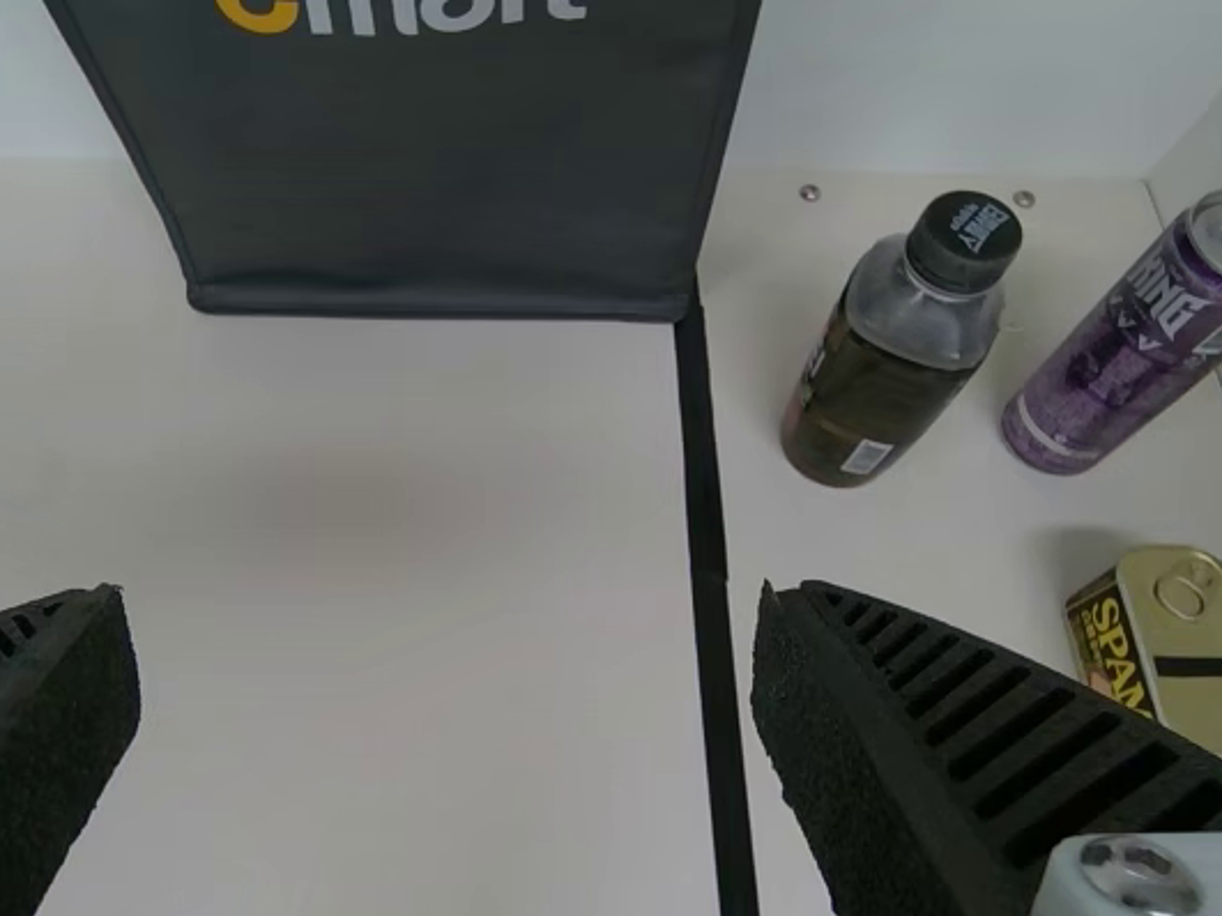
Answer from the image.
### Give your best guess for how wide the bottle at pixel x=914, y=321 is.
2.6 in.

